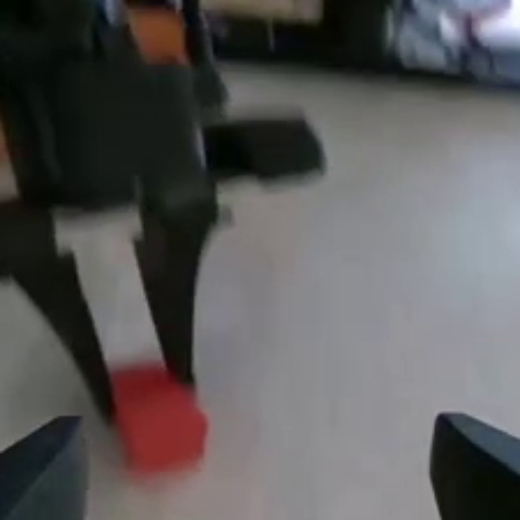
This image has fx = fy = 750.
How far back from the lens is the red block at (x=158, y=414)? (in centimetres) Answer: ~28.6 centimetres
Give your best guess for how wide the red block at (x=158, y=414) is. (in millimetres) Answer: ~33 millimetres
